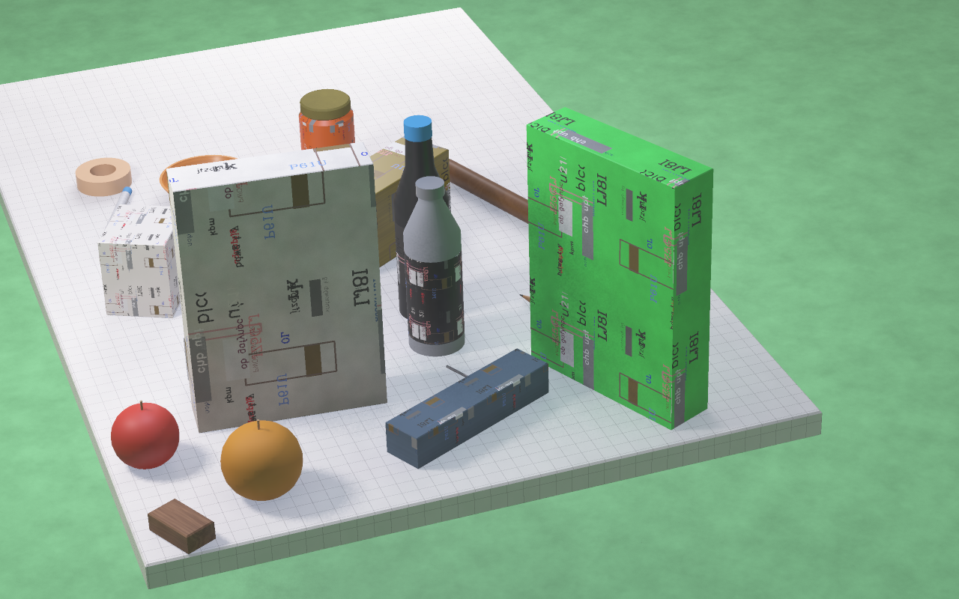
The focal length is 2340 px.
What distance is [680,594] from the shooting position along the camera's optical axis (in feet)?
10.315

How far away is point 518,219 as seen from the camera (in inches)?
109.22

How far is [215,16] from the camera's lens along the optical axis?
4.864 meters

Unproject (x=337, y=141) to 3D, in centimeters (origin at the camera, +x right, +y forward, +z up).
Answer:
(-17.1, 281.7, 18.9)

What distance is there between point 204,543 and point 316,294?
0.932 ft

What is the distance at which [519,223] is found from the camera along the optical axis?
2766 millimetres

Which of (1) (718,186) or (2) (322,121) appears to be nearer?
(2) (322,121)

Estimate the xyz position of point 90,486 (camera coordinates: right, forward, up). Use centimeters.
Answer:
(-56.5, 340.3, -27.1)

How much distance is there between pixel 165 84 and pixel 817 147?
1.539m

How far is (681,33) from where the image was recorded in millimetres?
4721

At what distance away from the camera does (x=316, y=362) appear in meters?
2.392

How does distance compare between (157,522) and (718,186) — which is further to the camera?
(718,186)

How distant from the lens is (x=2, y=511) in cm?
335.4

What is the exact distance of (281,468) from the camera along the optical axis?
225.5 cm

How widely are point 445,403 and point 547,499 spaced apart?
99.9 centimetres

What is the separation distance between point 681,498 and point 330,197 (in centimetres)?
118.4

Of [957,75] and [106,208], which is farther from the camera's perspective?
[957,75]

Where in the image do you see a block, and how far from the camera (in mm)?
[181,525], 2223 mm
